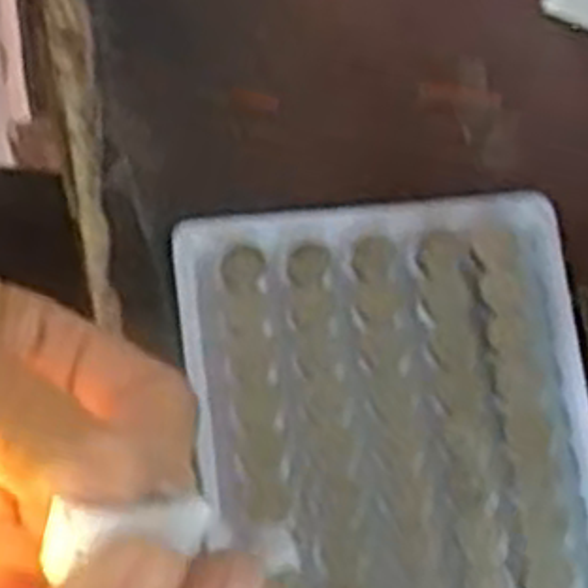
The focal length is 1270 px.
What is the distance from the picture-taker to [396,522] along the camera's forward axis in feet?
0.95

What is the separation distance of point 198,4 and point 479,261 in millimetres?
108

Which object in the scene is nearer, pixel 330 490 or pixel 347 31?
pixel 330 490

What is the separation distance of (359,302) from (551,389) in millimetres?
51

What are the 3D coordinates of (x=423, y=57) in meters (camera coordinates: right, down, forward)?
(0.035, -0.064, 0.353)

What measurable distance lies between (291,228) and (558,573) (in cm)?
10.2

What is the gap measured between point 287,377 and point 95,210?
0.228 ft

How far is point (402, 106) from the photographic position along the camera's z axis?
0.35 metres

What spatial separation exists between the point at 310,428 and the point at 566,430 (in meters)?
0.06

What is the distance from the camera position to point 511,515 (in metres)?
0.30

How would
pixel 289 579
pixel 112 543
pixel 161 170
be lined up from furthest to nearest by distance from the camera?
1. pixel 161 170
2. pixel 289 579
3. pixel 112 543

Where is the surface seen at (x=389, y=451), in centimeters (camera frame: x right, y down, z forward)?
(2.2, 3.7, 29.5)

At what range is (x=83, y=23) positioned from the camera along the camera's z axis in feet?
1.13

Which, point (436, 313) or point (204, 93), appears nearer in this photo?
point (436, 313)

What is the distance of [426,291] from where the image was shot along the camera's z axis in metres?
0.31

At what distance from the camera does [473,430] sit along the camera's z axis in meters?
0.30

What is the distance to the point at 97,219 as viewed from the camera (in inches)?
12.74

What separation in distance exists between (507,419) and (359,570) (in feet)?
0.17

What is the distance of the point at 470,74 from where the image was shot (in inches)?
13.91

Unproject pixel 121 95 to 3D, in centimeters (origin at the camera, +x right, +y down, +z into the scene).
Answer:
(-4.6, -5.2, 33.7)

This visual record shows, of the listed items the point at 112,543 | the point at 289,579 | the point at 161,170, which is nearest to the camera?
the point at 112,543

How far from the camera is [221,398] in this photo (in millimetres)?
296
